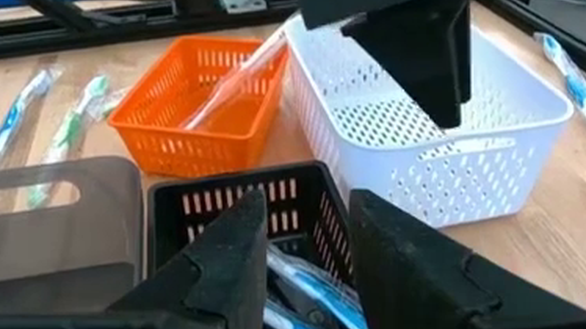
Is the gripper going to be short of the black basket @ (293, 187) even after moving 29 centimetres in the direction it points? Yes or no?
no
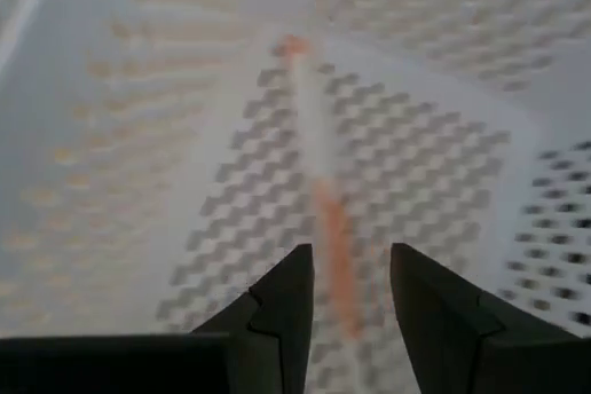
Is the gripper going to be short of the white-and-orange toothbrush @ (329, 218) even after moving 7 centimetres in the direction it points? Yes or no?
no
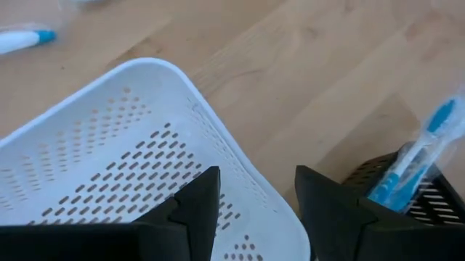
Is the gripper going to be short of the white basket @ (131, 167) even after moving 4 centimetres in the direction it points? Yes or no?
yes
